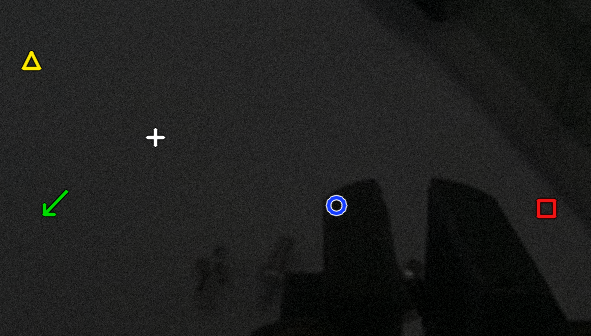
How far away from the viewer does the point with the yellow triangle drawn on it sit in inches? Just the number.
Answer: 8.7
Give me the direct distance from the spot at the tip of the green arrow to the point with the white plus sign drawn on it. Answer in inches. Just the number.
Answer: 1.5
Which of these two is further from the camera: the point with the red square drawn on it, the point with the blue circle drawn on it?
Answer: point with the red square drawn on it
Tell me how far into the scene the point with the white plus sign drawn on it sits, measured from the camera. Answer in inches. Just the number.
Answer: 7.9
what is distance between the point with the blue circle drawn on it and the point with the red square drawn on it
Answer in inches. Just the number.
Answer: 3.5
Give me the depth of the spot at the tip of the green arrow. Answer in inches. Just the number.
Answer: 7.7
